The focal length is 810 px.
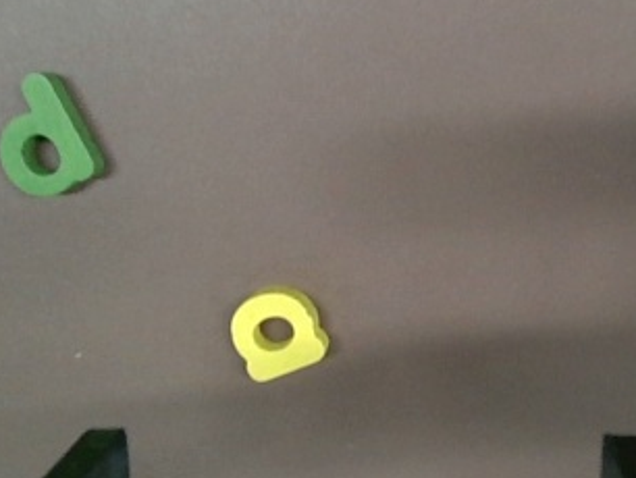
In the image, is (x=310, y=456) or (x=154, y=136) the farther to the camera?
(x=310, y=456)

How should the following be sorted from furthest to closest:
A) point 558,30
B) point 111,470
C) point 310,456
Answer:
point 310,456, point 558,30, point 111,470

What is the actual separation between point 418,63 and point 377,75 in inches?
0.48

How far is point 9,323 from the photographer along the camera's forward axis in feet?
0.852

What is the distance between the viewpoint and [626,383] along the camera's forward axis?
0.238 m

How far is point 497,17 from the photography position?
0.706ft

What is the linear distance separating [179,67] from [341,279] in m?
0.077

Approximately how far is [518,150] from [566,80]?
0.079 feet

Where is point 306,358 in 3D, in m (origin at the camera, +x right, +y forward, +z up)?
(-0.002, 0.242, -0.034)

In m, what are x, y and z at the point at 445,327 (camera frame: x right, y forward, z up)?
(0.039, 0.241, -0.026)

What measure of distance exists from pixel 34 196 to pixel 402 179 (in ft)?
0.354

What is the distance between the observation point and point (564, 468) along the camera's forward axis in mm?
248

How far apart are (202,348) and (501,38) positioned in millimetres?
128

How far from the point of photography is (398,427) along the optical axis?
0.825ft

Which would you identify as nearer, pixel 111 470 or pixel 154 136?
pixel 111 470

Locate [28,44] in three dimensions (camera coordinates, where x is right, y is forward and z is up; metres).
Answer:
(-0.082, 0.236, 0.056)

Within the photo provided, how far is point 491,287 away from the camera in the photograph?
0.773 ft

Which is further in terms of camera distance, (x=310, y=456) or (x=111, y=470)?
(x=310, y=456)

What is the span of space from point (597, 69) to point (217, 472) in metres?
0.169

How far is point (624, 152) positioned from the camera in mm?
219

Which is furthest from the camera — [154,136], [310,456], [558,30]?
[310,456]

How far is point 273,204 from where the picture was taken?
9.38 inches

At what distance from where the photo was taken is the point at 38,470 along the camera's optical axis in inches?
10.71
